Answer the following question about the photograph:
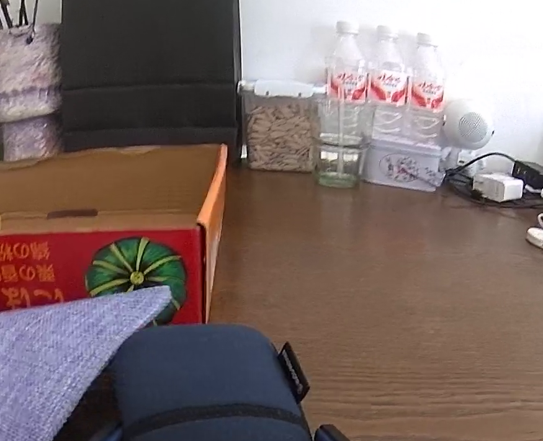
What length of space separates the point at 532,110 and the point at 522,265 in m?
0.45

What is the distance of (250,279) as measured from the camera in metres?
0.34

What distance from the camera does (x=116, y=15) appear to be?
584 millimetres

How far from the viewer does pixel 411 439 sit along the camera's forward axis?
0.20m

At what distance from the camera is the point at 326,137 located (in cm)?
62.0

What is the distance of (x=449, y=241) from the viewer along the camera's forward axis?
1.456ft

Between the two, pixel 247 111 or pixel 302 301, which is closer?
pixel 302 301

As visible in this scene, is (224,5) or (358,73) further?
(358,73)

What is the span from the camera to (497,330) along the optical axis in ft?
0.96

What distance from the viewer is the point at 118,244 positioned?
23.8 cm

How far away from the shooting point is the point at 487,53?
68.0 cm

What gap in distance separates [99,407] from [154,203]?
0.29 m

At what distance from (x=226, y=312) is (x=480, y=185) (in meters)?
0.48

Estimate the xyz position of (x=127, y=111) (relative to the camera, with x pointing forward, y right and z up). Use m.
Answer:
(0.621, -0.197, 0.161)

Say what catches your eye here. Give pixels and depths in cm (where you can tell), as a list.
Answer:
- navy pouch (213, 433): 10.8 cm
- red box (24, 265): 23.9 cm
- counter (440, 340): 27.7 cm
- purple cloth bag (24, 371)

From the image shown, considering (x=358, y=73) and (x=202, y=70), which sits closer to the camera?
(x=202, y=70)

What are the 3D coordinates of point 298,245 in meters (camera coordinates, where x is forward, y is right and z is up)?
(0.406, 0.023, -0.022)

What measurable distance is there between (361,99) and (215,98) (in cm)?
21.4
